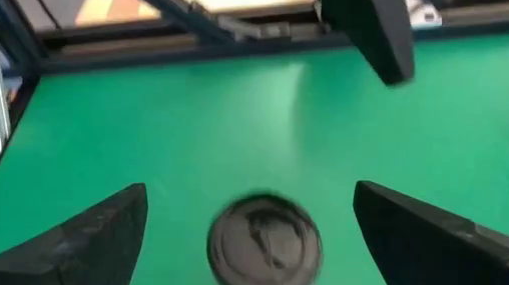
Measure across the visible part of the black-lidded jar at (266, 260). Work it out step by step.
Physical span ≈ 4.0 cm
Edge pixels: (208, 260), (321, 260)
Span in the image = 321 − 208 = 113 px
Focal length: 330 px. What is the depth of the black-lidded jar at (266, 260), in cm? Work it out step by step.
Distance = focal length × physical span / span in the image = 330 × 4.0 / 113 = 11.7 cm
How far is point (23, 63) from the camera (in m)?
0.36
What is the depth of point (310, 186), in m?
0.24
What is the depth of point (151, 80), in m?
0.34
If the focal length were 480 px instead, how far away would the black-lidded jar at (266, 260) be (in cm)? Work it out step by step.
Distance = focal length × physical span / span in the image = 480 × 4.0 / 113 = 17.0 cm
